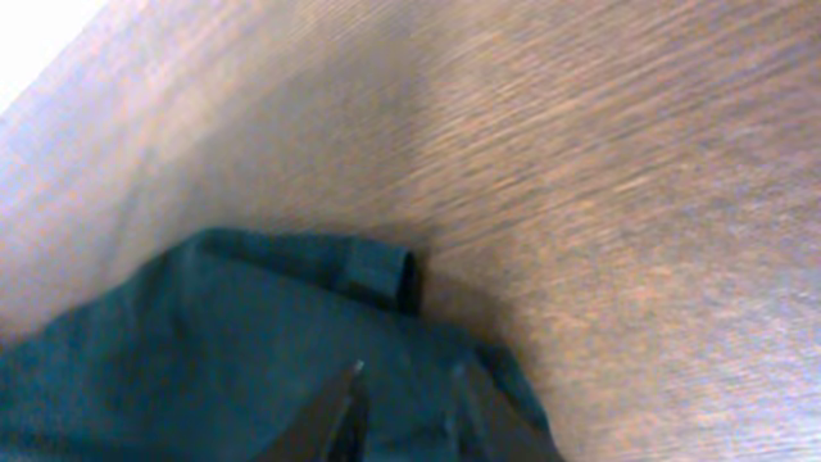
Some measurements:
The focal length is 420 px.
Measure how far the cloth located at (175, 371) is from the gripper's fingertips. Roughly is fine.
The fingertips are 16 centimetres from the cloth located at (175, 371).
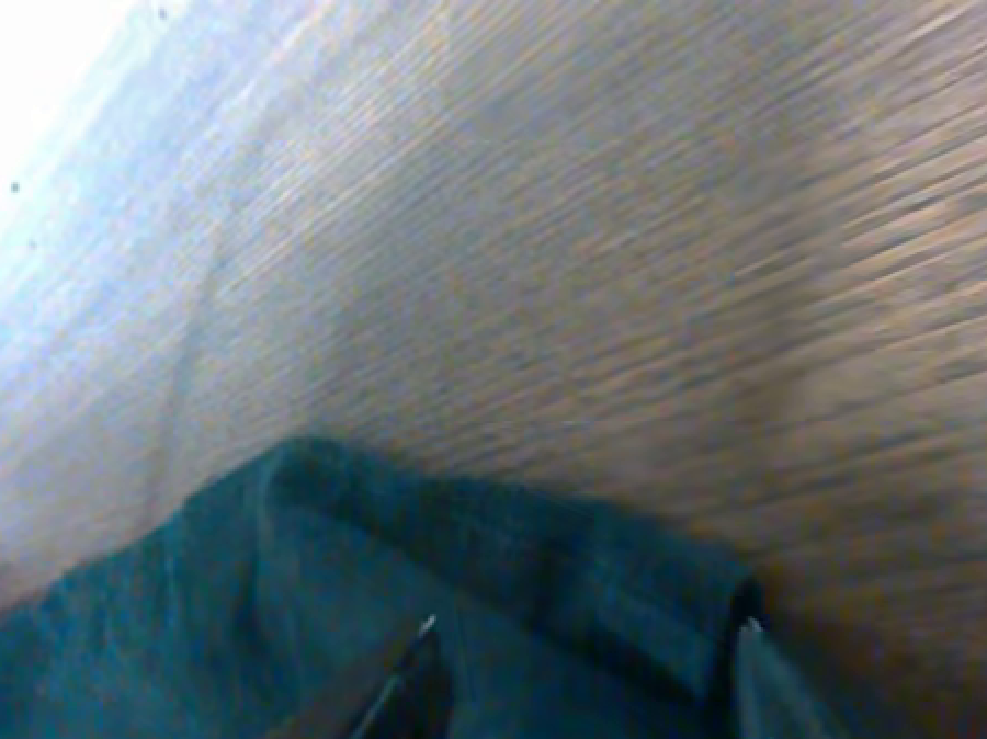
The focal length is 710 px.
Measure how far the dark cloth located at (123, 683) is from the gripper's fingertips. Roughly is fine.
The fingertips are 18 centimetres from the dark cloth located at (123, 683).
